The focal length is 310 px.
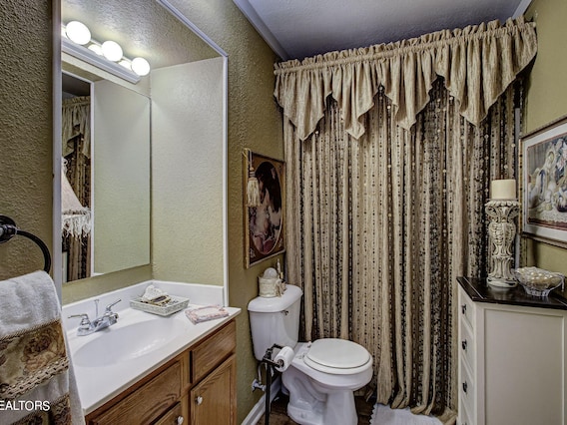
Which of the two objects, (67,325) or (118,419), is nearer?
(118,419)

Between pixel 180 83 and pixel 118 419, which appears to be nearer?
pixel 118 419

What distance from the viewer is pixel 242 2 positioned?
74.2 inches

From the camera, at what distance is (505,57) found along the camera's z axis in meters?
1.94

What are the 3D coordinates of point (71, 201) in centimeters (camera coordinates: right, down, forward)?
(-100, -5, 145)

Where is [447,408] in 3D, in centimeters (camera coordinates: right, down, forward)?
(114, 136, 218)

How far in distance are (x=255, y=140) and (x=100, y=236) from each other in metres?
1.10

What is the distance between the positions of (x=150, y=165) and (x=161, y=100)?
393 millimetres

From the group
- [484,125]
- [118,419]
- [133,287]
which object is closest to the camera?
[118,419]

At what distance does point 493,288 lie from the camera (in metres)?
1.76

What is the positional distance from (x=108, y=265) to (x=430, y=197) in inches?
83.2

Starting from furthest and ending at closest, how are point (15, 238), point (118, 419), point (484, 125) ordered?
point (484, 125) → point (118, 419) → point (15, 238)

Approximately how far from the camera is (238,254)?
188 cm

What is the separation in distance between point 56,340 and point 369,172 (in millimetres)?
2122

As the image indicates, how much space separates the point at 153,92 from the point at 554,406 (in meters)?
2.63

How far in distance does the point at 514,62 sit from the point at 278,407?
280cm

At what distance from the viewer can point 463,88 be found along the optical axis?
2.05 m

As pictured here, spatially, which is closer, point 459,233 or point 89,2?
point 89,2

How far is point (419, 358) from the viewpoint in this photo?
7.47ft

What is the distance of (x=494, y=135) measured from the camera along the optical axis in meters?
2.11

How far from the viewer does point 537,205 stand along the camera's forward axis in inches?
71.1

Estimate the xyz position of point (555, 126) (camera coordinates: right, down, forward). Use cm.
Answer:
(139, -44, 160)

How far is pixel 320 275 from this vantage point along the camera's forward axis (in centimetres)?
250
